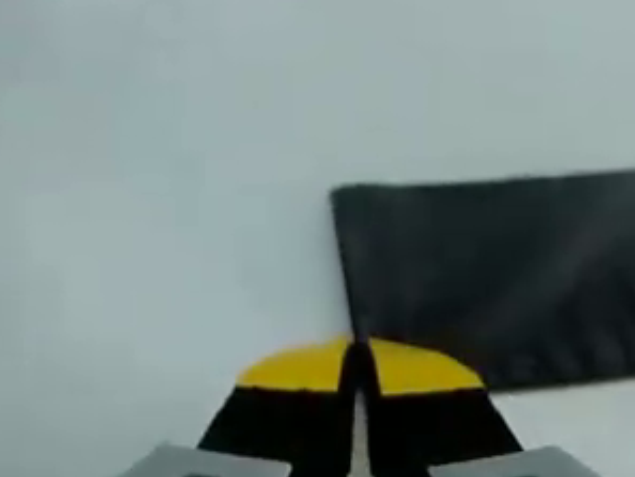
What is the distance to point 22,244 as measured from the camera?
0.16m

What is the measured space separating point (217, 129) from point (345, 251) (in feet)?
0.31

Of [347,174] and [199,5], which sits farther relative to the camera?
[199,5]

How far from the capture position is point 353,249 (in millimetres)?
154

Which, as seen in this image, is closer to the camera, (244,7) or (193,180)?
(193,180)

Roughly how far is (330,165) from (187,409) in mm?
113

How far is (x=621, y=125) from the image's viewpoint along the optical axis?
0.21 metres

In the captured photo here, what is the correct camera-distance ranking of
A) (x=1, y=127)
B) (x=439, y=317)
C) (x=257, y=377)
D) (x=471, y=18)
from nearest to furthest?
(x=257, y=377), (x=439, y=317), (x=1, y=127), (x=471, y=18)

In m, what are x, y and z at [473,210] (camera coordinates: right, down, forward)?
(0.058, -0.009, 0.164)

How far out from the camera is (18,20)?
0.32 metres

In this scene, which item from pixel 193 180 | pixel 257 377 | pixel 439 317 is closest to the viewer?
pixel 257 377

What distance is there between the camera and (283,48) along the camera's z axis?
0.26 metres

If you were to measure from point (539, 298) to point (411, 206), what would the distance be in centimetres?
5.8

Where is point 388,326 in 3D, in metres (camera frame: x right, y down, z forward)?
(0.021, 0.027, 0.134)

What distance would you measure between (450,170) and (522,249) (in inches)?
2.01

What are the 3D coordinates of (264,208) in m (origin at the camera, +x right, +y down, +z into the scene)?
(-0.020, -0.011, 0.172)

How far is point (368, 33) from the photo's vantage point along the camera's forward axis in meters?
0.27

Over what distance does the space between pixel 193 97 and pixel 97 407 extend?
16.3 cm

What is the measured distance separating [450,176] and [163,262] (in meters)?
0.12

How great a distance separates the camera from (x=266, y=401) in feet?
0.30

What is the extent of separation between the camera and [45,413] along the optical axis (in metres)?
0.12

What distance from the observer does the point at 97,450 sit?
11.0 cm

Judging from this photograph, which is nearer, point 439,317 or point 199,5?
point 439,317
